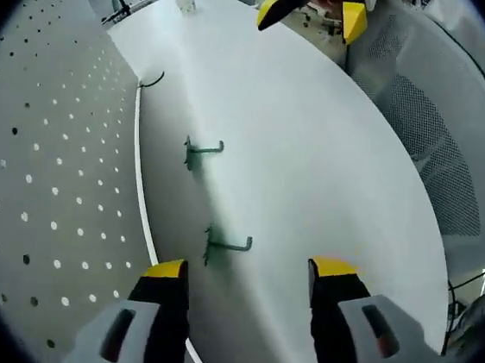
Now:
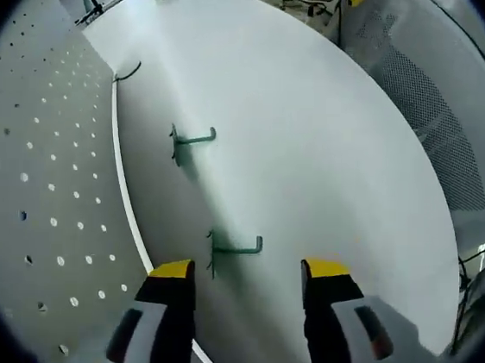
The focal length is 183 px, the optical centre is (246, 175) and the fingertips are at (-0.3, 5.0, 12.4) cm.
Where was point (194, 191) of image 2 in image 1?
[201, 194]
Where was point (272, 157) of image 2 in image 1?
[270, 169]
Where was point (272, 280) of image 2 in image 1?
[257, 277]
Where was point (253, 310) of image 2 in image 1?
[237, 302]
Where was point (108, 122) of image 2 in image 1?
[129, 130]
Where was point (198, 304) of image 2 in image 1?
[191, 303]
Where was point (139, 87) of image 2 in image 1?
[161, 96]
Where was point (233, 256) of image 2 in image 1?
[226, 251]
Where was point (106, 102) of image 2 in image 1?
[130, 108]
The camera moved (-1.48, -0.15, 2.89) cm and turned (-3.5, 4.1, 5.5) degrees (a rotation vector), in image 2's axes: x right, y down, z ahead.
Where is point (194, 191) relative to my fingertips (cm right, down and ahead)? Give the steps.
Match in image 1: (201, 194)
Lens distortion: small
Corrected for the turn = (201, 194) rotated by (3.5, -4.1, -5.5) degrees = (189, 188)
Disparity in x = 189 - 194 = -5 px, too small to triangulate
Estimated depth ~ 16.7 cm
Right of the camera ~ -4.9 cm
Down from the camera ~ 1.5 cm
From the fingertips = (right, down, depth) - fingertips = (-4.9, 1.5, 16.7) - (-0.3, 5.0, 12.4) = (-4.6, -3.5, 4.3) cm
Would closing now pinch that exact spot? no
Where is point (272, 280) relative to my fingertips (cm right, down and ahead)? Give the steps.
Match in image 1: (257, 277)
Lens distortion: too large to triangulate
Estimated depth ~ 13.9 cm
Right of the camera ~ 2.2 cm
Down from the camera ~ 9.1 cm
From the fingertips = (right, down, depth) - fingertips = (2.2, 9.1, 13.9) - (-0.3, 5.0, 12.4) = (2.5, 4.1, 1.5) cm
Would closing now pinch that exact spot? no
